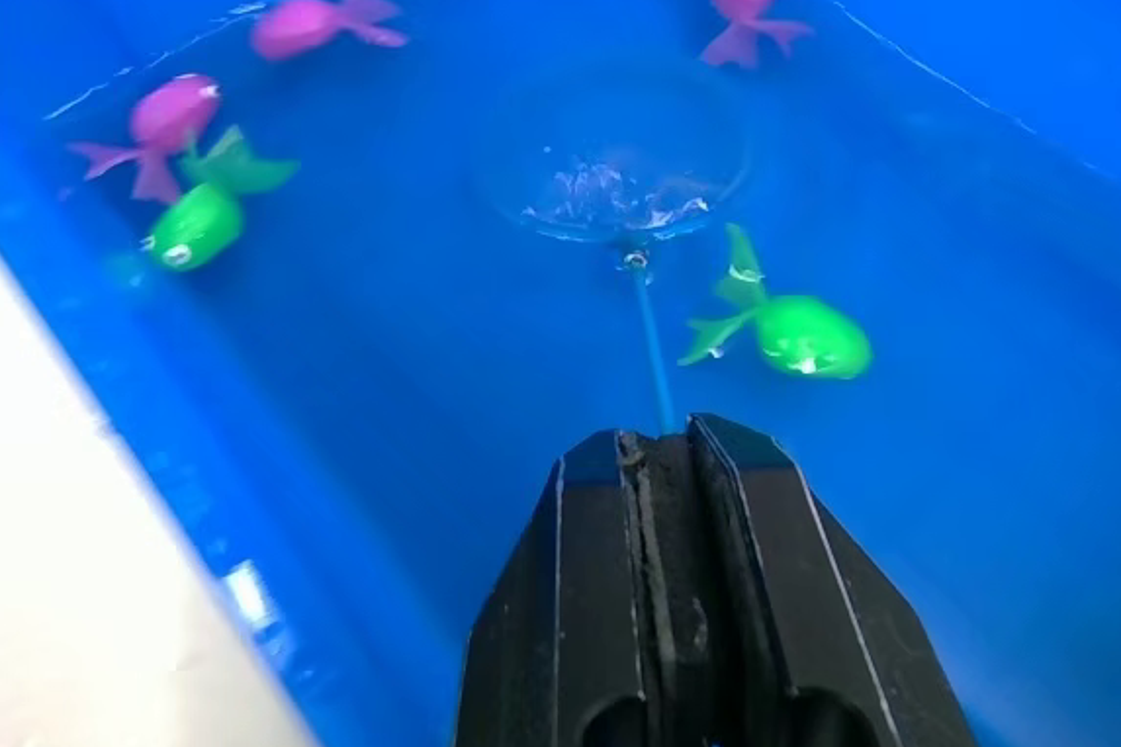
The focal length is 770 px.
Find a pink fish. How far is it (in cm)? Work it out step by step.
Location: (304, 22)
Endpoints: (256, 21), (394, 5)
Span in pixels = √((394 − 256)² + (21 − 5)²) = 139 px
Actual span ≈ 3.5 cm
Distance from the camera = focal length × actual span ÷ span in pixels = 770 × 3.5 ÷ 139 = 19.4 cm
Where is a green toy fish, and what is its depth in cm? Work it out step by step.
Location: (807, 339)
Endpoints: (728, 302), (868, 357)
Span in pixels = √((868 − 728)² + (357 − 302)²) = 150 px
Actual span ≈ 3.2 cm
Distance from the camera = focal length × actual span ÷ span in pixels = 770 × 3.2 ÷ 150 = 16.4 cm
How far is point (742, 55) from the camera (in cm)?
19.6
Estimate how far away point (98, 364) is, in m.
0.112
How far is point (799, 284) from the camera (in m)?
0.171
